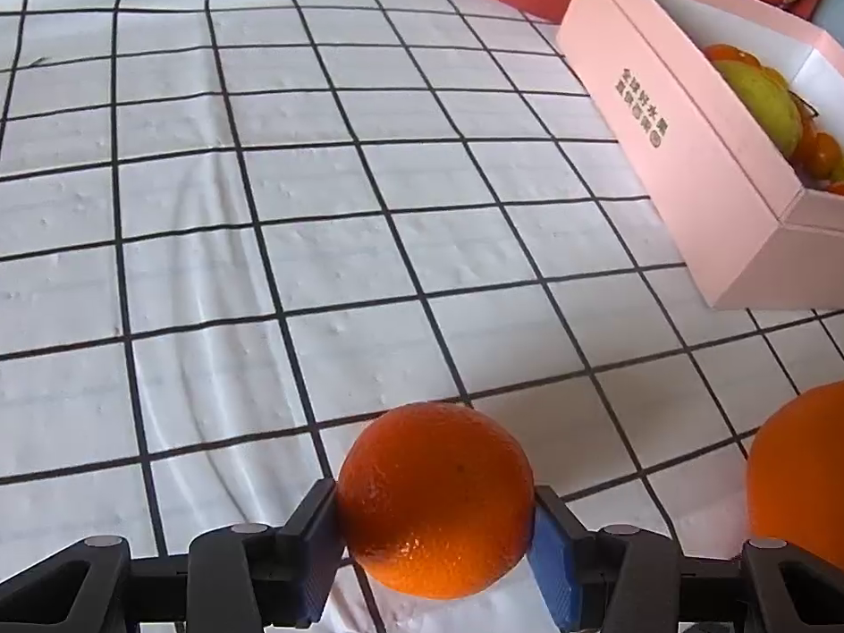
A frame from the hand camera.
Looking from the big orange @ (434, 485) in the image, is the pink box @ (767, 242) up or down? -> Up.
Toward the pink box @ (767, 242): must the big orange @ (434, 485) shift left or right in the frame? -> Right.
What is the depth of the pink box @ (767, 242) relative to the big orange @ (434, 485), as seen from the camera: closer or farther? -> Farther.
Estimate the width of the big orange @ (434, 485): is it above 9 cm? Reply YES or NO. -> NO.
